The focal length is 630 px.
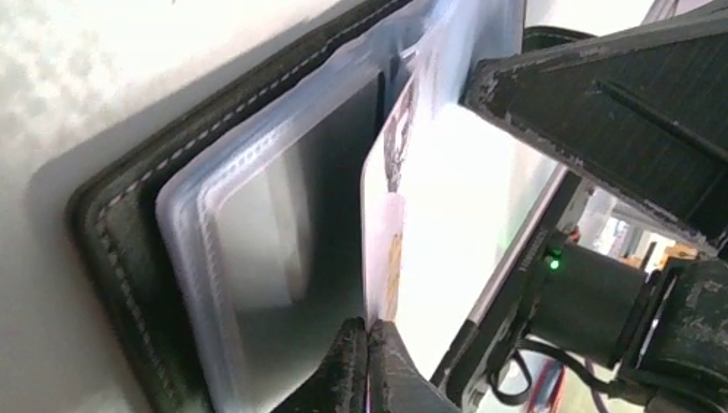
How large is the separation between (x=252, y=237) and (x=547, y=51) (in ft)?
0.35

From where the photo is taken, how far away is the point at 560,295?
0.35 meters

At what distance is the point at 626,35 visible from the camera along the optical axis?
171 mm

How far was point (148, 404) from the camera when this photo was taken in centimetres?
11.6

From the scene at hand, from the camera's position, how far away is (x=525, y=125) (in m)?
0.18

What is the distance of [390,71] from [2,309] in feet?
0.28

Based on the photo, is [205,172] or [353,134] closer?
[205,172]

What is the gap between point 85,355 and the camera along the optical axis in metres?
0.10

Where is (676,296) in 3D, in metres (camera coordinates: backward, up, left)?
(-0.331, -0.048, -0.168)

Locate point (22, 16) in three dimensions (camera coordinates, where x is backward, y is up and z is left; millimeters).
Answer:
(-73, 21, 38)

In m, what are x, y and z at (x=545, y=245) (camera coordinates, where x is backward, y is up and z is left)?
(-0.364, -0.023, -0.106)

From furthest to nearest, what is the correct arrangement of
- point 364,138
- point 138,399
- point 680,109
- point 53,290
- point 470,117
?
point 470,117 → point 680,109 → point 364,138 → point 138,399 → point 53,290

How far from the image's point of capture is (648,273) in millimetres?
373

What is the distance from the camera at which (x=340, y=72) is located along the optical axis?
0.12m

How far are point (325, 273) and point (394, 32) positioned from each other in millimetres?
54

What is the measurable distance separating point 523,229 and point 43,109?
0.994 feet

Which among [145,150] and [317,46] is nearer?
[145,150]

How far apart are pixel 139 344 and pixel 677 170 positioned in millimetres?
149

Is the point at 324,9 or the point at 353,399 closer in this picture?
the point at 353,399

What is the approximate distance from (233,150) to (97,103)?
0.075 feet

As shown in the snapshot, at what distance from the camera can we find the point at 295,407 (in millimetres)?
90

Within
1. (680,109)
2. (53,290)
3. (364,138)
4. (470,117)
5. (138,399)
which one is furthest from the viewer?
(470,117)

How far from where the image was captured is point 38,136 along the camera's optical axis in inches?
3.13
